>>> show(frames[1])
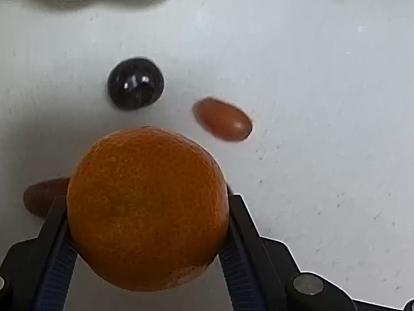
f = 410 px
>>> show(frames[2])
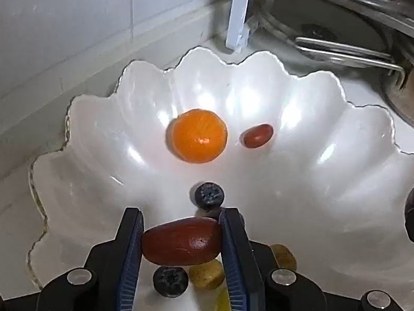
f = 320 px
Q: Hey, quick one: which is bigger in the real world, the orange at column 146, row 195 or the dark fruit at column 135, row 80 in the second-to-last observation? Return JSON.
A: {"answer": "orange"}
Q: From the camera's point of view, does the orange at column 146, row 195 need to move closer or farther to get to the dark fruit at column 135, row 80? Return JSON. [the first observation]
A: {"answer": "farther"}
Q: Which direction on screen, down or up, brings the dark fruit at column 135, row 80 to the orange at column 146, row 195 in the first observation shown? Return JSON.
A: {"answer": "down"}
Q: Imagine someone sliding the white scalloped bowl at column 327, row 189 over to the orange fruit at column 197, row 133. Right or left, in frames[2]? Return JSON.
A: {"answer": "left"}
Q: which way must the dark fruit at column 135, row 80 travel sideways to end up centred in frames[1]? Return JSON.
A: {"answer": "right"}
